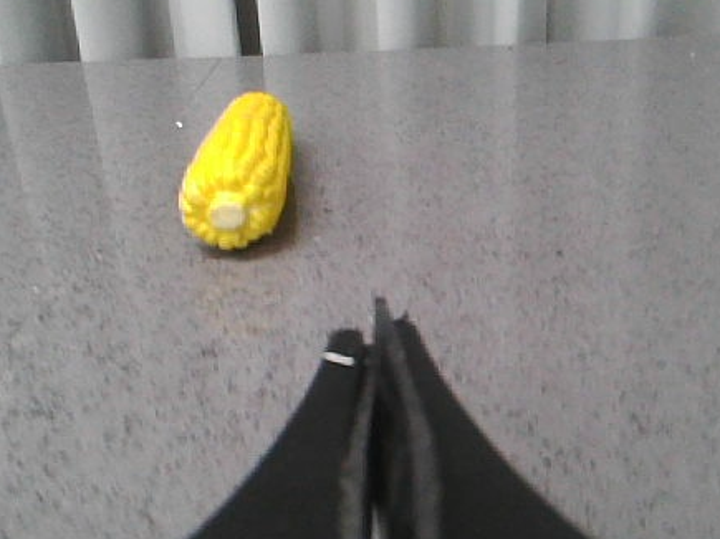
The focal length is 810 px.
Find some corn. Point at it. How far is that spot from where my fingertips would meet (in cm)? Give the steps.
Where the fingertips would meet: at (383, 389), depth ≈ 11.7 cm
Corn: at (232, 192), depth ≈ 38.0 cm
Forward = object depth - fingertip depth = 38.0 - 11.7 = 26.3 cm
Right of the fingertips ≈ -6.3 cm
Down from the fingertips ≈ -2.0 cm
Straight-line distance = √(forward² + right² + down²) = √(26.3² + (-6.3)² + (-2.0)²) = 27.1 cm
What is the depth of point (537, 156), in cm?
50.0
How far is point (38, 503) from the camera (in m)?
0.250
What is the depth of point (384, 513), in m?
0.092
